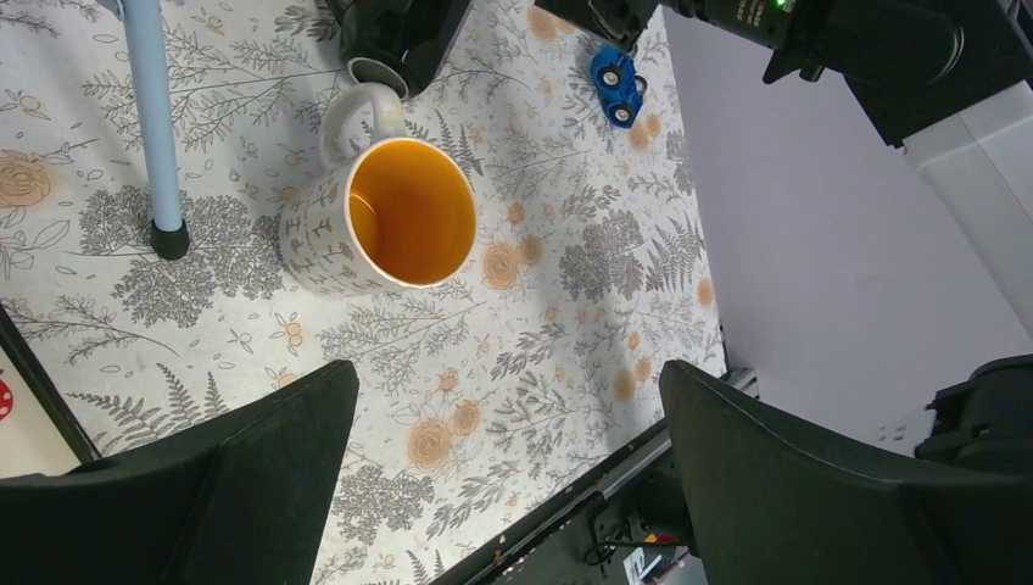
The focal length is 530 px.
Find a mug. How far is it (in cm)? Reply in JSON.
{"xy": [378, 224], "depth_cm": 39.9}
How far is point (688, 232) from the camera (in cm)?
71.0
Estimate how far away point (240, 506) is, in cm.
8.5
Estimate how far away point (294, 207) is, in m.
0.33
